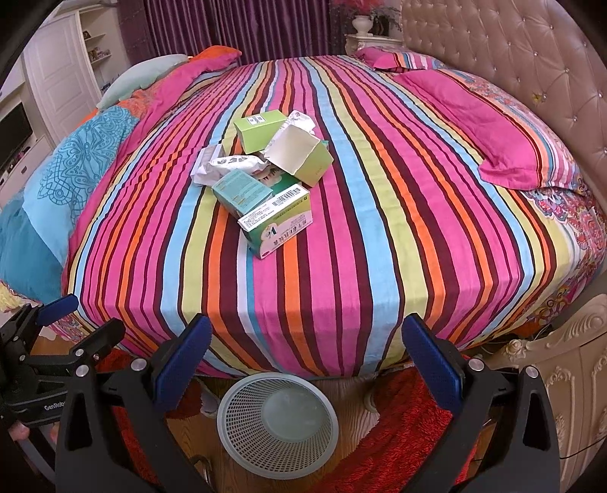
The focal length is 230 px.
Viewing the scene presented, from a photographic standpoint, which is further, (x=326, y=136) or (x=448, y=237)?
(x=326, y=136)

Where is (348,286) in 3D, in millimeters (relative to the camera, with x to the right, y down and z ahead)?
(44, 40, 257)

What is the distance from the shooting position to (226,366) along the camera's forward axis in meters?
0.364

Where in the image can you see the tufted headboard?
(524, 61)

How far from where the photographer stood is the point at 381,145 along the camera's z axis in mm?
400

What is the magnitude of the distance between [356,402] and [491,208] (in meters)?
0.598

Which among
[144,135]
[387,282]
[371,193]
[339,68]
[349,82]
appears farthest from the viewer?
[339,68]

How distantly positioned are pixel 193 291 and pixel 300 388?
0.439 metres

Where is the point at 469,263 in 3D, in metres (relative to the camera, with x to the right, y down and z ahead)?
(0.209, 0.017, 0.252)

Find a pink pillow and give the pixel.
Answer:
[505, 140]

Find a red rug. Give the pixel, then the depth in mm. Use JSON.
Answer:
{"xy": [398, 436], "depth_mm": 193}

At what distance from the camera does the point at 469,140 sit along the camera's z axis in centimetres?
41.7

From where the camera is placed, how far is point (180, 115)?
63.2 centimetres

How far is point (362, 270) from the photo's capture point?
263 millimetres

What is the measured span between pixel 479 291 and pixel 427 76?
773mm

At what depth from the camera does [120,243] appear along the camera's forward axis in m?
0.318

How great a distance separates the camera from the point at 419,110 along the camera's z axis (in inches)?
20.11

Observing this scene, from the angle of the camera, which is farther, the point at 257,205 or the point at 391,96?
the point at 391,96

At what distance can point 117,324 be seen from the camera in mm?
119

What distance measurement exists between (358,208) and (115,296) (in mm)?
397
